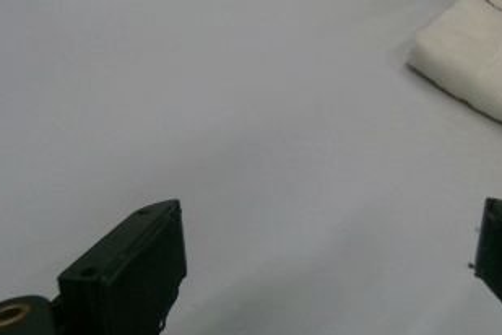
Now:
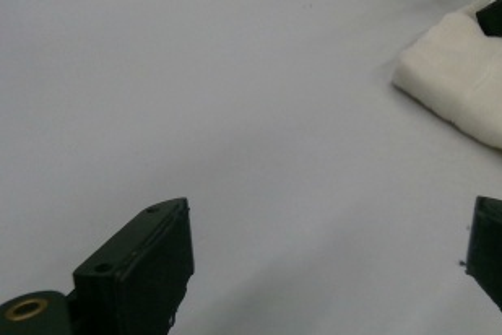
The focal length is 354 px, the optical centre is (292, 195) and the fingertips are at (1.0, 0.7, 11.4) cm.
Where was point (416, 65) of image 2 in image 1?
[431, 46]
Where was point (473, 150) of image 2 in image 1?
[487, 127]
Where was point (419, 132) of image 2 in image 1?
[434, 111]
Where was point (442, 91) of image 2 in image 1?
[456, 71]
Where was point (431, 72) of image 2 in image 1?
[445, 52]
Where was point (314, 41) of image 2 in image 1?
[329, 26]
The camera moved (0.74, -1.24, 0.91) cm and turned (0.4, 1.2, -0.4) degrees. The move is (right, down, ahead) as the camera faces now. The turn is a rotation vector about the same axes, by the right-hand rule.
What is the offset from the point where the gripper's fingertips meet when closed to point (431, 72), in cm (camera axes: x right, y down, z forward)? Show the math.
Match in image 1: (445, 52)
Lens distortion: small
Corrected for the turn = (445, 52) rotated by (-0.4, -1.2, 0.4) degrees = (437, 57)
Parallax in y = 57 - 72 = -15 px
Pixels from centre = 57 - 195 = -138 px
Depth = (focal length * move down - pixels from centre * move ahead) / parallax = (354 * (-1.24) - (-138) * 0.91) / (-15) = (-438.96 - (-125.58)) / (-15) = -313.38 / (-15) = 20.9 cm
Right of the camera = (x - centre x) * depth / focal length = (431 - 292) * 20.9 / 354 = 8.2 cm
Down from the camera = (y - centre y) * depth / focal length = (72 - 195) * 20.9 / 354 = -7.3 cm
From the fingertips = (right, down, depth) - fingertips = (8.2, -7.3, 20.9) - (1.0, 0.7, 11.4) = (7.2, -8.0, 9.5) cm
Between the fingers? no
